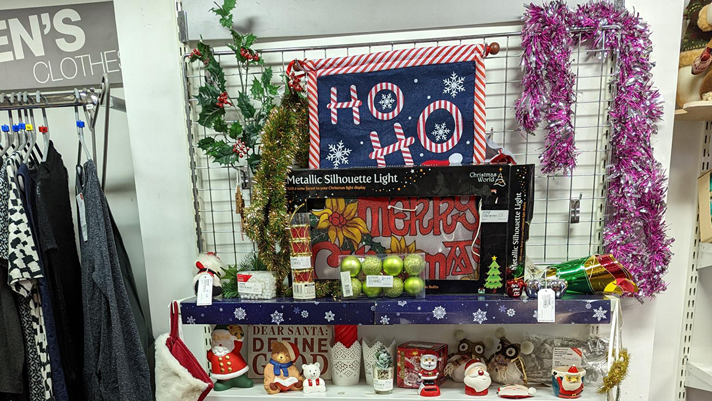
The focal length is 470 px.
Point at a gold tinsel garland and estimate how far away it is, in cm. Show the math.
Location: (274, 188)
Endpoints: (277, 292), (288, 88)
Size in the image = sqrt((288 - 277)^2 + (292 - 88)^2) = 204 px
Actual size: about 46.7 cm
Depth = focal length * actual size / size in the image = 470 * 46.7 / 204 = 107.6 cm
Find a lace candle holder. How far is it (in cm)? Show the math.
Location: (372, 353)
Endpoints: (366, 382), (383, 337)
Size in the image = sqrt((383 - 366)^2 + (382 - 337)^2) = 48 px
Actual size: about 11.9 cm
Depth = focal length * actual size / size in the image = 470 * 11.9 / 48 = 116.5 cm
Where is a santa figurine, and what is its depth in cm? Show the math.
Location: (228, 358)
Endpoints: (223, 325), (231, 387)
Size in the image = sqrt((231 - 223)^2 + (387 - 325)^2) = 63 px
Actual size: about 15.2 cm
Depth = focal length * actual size / size in the image = 470 * 15.2 / 63 = 113.4 cm
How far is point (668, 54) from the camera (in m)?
1.069
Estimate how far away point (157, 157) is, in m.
1.175
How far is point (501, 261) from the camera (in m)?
1.031
